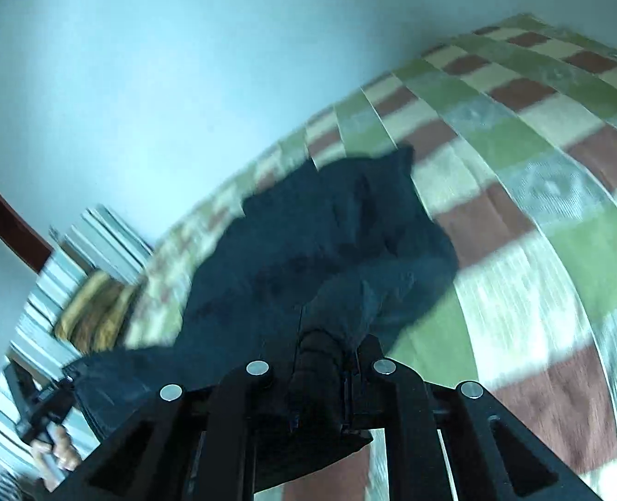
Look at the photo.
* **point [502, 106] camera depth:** 324 millimetres
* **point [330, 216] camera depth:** 406 millimetres
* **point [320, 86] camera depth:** 777 millimetres
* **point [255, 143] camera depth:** 953 millimetres
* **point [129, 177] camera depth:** 1128 millimetres
